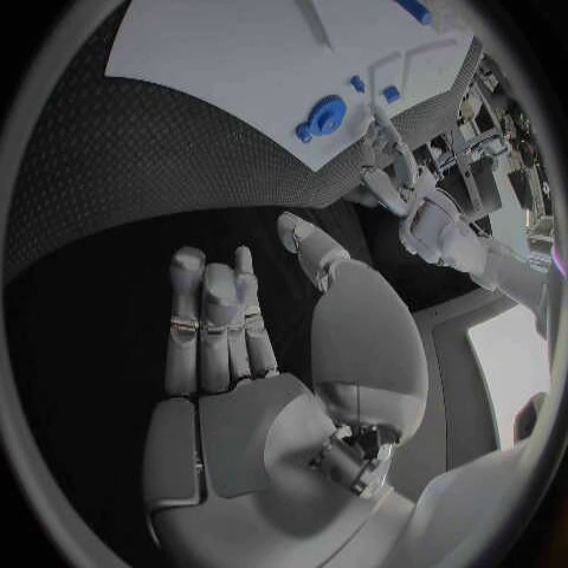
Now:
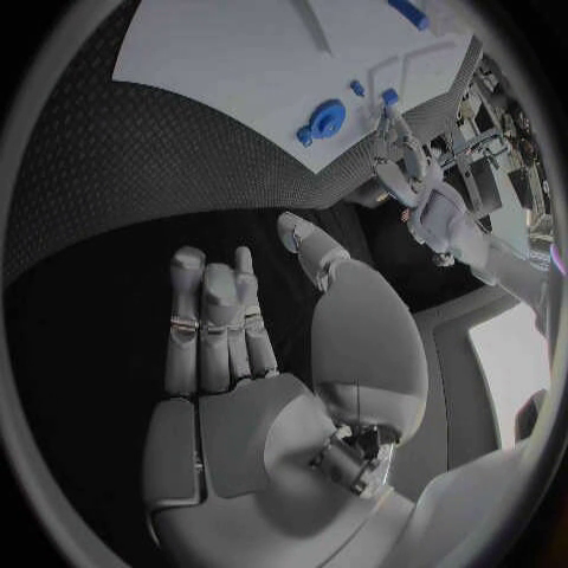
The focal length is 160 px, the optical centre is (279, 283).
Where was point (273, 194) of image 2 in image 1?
[272, 193]
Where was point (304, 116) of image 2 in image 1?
[303, 112]
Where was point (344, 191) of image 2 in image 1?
[344, 189]
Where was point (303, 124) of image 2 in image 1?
[302, 121]
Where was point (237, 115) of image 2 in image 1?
[234, 111]
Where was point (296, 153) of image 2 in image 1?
[295, 150]
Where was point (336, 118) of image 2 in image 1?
[336, 115]
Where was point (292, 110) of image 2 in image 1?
[291, 106]
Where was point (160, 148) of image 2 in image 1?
[156, 145]
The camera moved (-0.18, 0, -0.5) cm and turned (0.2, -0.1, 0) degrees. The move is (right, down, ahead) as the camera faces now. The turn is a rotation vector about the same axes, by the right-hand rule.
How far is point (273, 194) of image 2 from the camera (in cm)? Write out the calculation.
In image 1: (272, 193)
Lens distortion: too large to triangulate
Depth ≈ 37.0 cm
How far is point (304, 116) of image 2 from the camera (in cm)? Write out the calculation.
In image 1: (303, 112)
Lens distortion: too large to triangulate
Depth ≈ 17.3 cm
